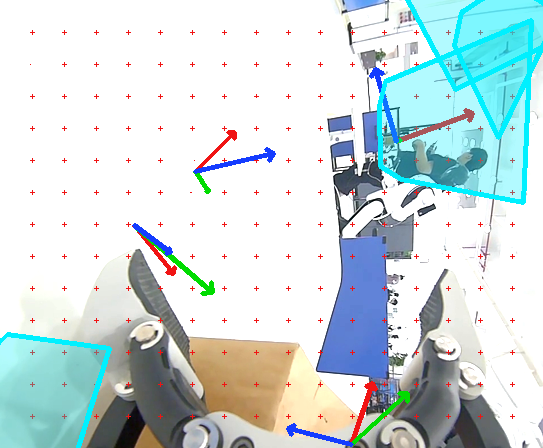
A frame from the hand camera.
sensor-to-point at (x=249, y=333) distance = 24.7cm
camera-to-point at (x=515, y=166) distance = 523.4cm
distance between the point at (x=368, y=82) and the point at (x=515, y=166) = 365.4cm
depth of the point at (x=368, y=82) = 636.9cm
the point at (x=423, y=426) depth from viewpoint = 5.5cm
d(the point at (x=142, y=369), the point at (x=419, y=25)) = 629.6cm
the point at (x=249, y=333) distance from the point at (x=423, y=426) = 20.8cm
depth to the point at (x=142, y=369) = 7.2cm
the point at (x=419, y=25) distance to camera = 468.8cm
